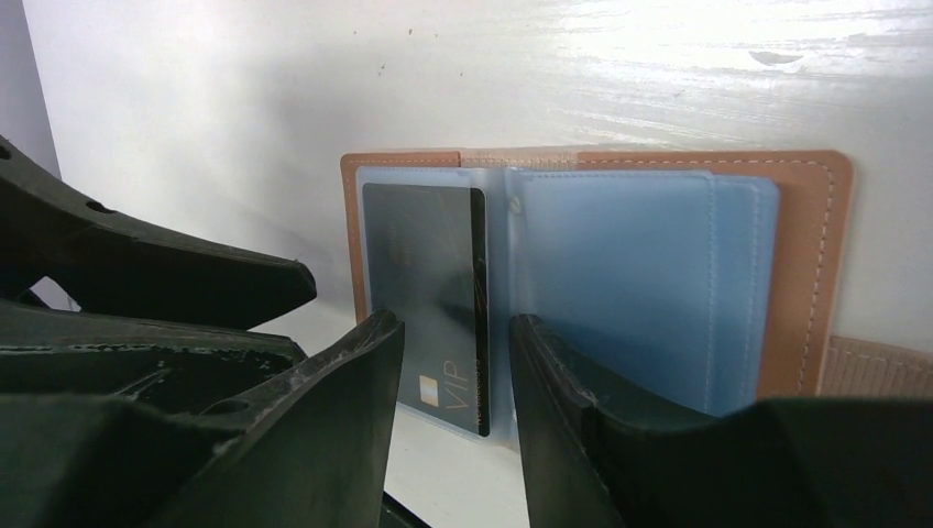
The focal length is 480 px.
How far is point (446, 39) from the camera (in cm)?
15.0
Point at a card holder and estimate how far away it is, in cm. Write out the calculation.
Location: (643, 246)
Opposite edges: (510, 271), (767, 299)
Apparent size = √((767 − 510)² + (299 − 271)²) = 259 px
Real size ≈ 6.9 cm
Depth = focal length × real size / apparent size = 480 × 6.9 / 259 = 12.8 cm
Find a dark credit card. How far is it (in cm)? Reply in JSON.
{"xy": [426, 220], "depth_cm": 16.0}
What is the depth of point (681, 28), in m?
0.109
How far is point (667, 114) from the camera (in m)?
0.116
